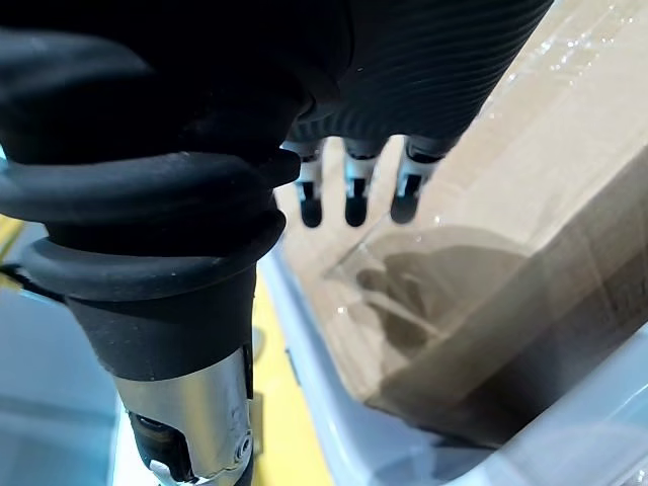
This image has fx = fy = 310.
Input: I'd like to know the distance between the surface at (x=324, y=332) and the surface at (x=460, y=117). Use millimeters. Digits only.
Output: 194
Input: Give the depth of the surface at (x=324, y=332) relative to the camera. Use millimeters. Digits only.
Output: 252
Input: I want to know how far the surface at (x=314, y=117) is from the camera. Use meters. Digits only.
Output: 0.072
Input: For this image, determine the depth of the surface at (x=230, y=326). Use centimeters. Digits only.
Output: 6.6
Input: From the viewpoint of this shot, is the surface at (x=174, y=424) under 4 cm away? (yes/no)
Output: no
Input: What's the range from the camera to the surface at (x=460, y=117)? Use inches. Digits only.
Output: 3.7
